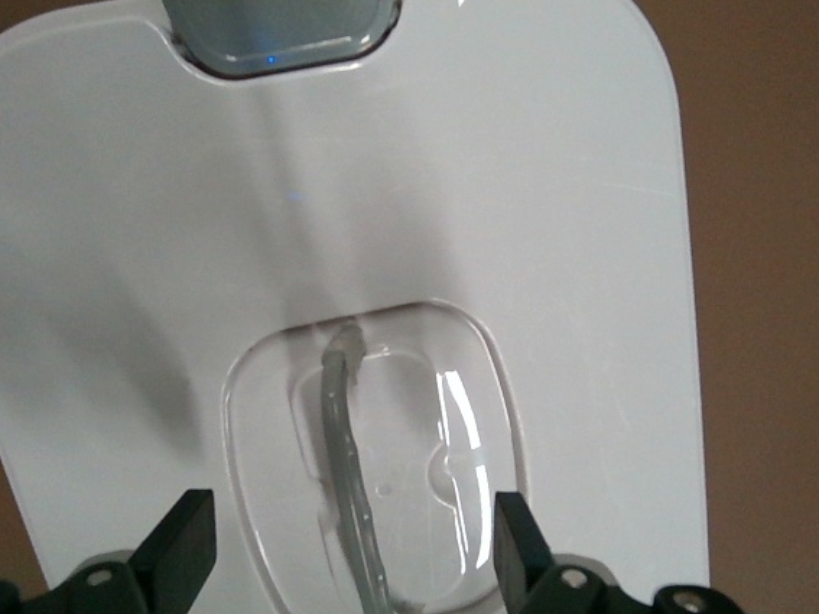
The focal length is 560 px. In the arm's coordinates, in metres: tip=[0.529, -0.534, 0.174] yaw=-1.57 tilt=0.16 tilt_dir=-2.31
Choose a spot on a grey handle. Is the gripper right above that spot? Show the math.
Grey handle: at (345, 442)
Going straight down, the gripper lands at: (349, 488)
Gap right in the image ≈ -0.001 m
Gap up in the image ≈ 0.016 m
Image right, in the arm's axes = (cos(yaw), sin(yaw)) = (cos(-1.57), sin(-1.57)) = (0.001, -1.000)
Image up, in the arm's axes = (-sin(yaw), cos(yaw)) = (1.000, 0.001)
Move = gap right × image right + gap up × image up = -0.001 × (0.001, -1.000) + 0.016 × (1.000, 0.001) = (0.016, 0.001) m
Target = tip + move = (0.529, -0.534) + (0.016, 0.001) = (0.545, -0.533) m
Length of the move = √(0.016² + 0.001²) = 0.016 m
Lined up (within 0.02 m)? 0.016 < 0.02, so yes
